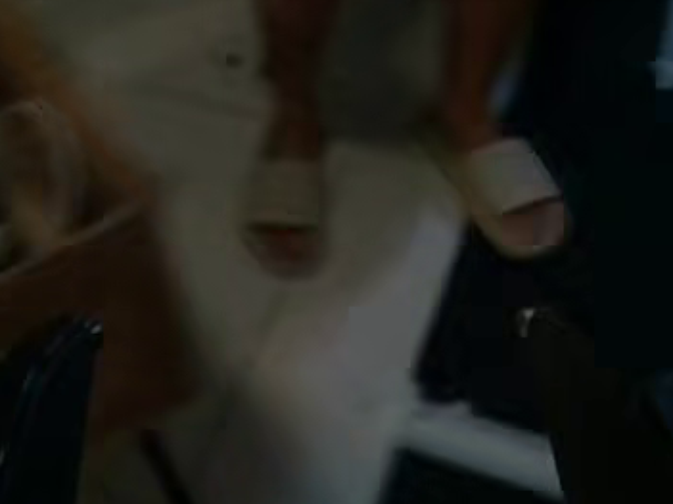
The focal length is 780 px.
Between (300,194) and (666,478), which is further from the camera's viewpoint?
(300,194)

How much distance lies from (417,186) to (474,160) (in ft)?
0.274

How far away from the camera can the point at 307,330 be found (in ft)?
3.031

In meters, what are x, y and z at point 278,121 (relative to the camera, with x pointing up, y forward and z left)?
(0.171, 1.018, 0.075)

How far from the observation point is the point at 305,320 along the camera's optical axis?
934 mm

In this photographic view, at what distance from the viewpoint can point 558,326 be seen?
108mm

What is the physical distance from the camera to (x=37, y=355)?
0.089 m

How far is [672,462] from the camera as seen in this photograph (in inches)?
3.23

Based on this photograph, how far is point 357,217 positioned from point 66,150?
25.52 inches

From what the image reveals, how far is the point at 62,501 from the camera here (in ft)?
0.291

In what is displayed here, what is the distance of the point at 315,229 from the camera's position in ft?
3.173

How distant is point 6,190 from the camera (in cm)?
38.8

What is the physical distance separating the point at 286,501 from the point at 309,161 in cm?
42.6

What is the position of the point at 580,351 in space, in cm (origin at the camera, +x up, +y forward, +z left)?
(-1.2, 10.1, -3.0)

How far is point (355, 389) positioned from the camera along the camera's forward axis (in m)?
0.878

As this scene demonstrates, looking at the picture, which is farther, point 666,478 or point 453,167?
point 453,167

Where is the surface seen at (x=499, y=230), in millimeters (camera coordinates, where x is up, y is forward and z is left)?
(27, 997, -198)

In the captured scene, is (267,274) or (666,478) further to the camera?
(267,274)

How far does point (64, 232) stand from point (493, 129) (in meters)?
0.761

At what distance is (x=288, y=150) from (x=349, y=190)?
3.95 inches

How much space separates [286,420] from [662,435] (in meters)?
0.794
